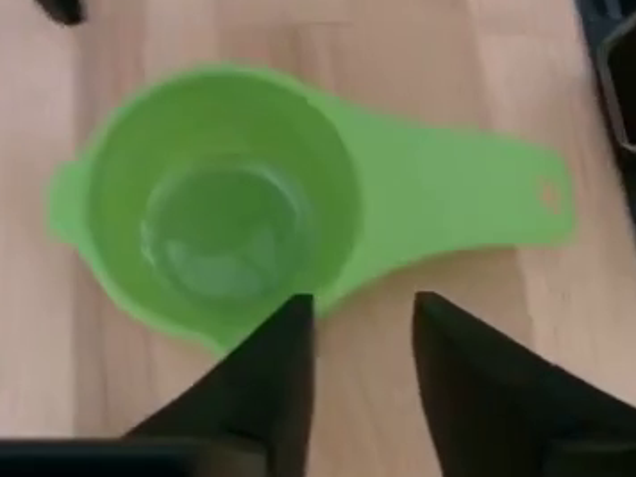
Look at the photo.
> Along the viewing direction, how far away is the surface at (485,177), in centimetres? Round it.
About 16 cm.
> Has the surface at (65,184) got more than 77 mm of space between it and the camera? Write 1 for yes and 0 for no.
1
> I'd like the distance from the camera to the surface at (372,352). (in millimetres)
About 177 mm.
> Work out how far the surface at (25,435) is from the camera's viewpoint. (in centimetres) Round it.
About 16 cm.
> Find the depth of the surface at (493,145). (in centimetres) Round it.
About 16 cm.
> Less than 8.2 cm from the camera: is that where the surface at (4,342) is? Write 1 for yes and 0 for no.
0
